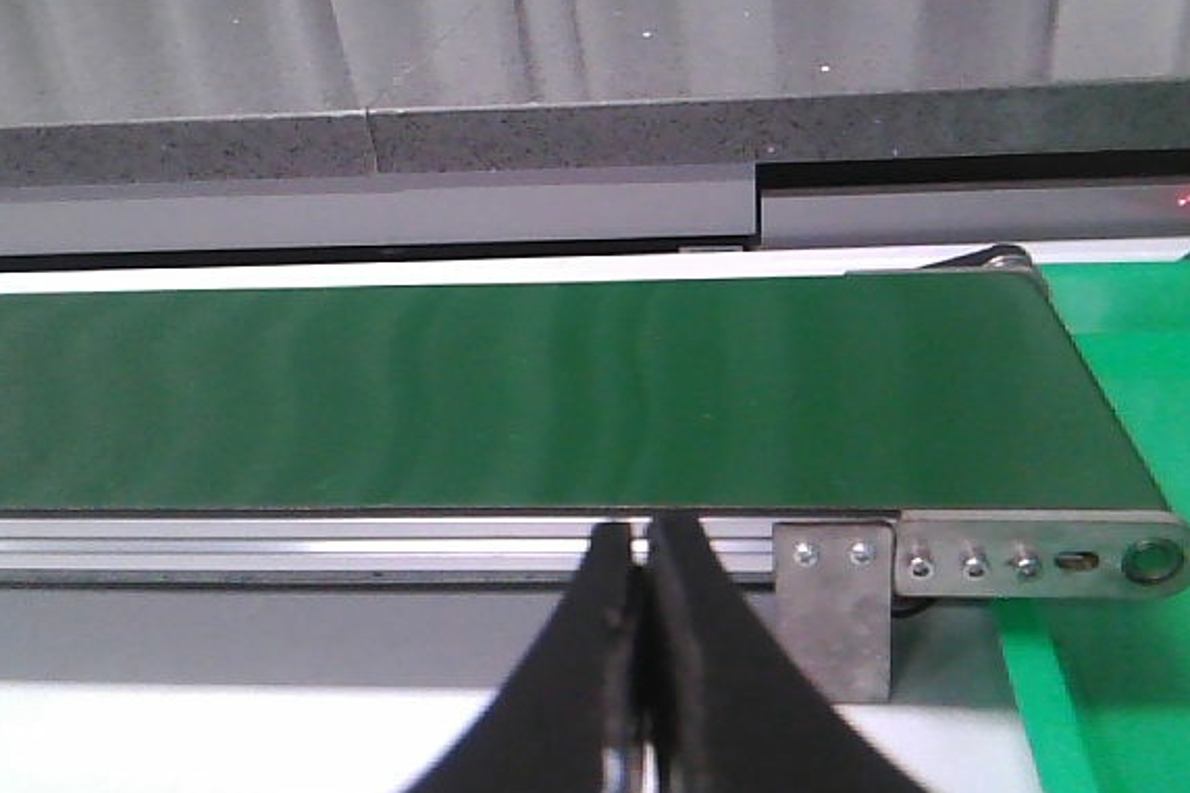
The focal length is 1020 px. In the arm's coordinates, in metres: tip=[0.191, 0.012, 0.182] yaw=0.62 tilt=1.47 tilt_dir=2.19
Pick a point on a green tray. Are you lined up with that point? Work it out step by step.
Green tray: at (1163, 708)
Where the gripper would land, going straight down: below the picture
Gap right in the picture ≈ 0.144 m
Gap up in the picture ≈ 0.133 m
Picture right, in the arm's axes = (cos(yaw), sin(yaw)) = (cos(0.62), sin(0.62)) = (0.814, 0.581)
Picture up, in the arm's axes = (-sin(yaw), cos(yaw)) = (-0.581, 0.814)
Move = gap right × picture right + gap up × picture up = 0.144 × (0.814, 0.581) + 0.133 × (-0.581, 0.814) = (0.040, 0.192) m
Goal = tip + move = (0.191, 0.012) + (0.040, 0.192) = (0.231, 0.204) m
Distance to move = √(0.040² + 0.192²) = 0.196 m
Lined up (within 0.02 m)? 0.196 ≥ 0.02, so no
